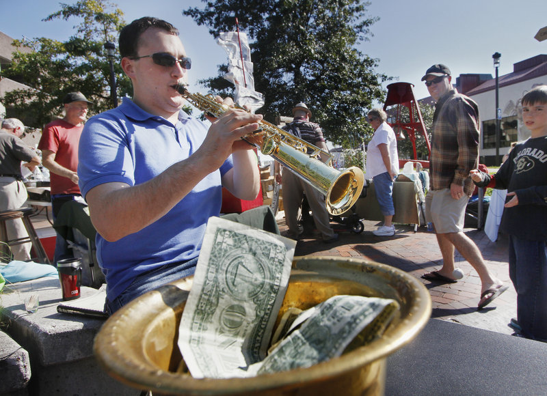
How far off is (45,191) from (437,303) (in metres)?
7.36

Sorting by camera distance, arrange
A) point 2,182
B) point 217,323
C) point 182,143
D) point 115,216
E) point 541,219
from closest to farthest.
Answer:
point 217,323, point 115,216, point 182,143, point 541,219, point 2,182

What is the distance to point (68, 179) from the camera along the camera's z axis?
152 inches

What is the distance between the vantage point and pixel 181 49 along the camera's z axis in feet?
5.26

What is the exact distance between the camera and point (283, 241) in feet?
2.85

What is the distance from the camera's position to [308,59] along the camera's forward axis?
18078mm

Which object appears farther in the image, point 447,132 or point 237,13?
point 237,13

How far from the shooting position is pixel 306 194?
18.2 feet

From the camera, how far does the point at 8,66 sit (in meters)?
17.5

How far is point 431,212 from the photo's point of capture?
132 inches

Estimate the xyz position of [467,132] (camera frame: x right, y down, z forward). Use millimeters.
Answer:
(1776, -604, 3088)

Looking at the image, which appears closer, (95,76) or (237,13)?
(95,76)

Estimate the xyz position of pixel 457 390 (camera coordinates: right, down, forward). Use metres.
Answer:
(0.48, 0.50, 0.88)

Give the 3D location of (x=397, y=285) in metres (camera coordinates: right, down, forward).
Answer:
(0.27, 0.19, 0.74)

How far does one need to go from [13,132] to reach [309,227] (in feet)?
16.2

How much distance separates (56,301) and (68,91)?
16482 millimetres

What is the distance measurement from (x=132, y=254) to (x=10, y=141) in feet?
13.9

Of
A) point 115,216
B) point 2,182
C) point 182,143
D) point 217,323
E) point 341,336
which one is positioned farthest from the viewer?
point 2,182

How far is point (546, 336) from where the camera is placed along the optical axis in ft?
7.61

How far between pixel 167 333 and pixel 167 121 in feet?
3.76

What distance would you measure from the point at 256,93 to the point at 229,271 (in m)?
5.69

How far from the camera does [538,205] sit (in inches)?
90.2
